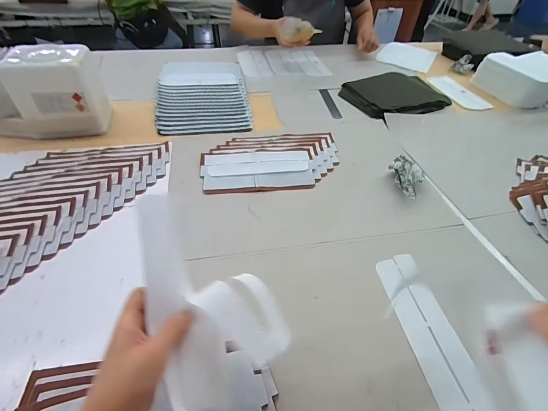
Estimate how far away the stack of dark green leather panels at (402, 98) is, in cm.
89.4
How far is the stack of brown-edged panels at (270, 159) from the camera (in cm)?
64.7
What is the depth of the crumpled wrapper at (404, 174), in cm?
59.8
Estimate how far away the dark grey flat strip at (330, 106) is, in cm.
85.7
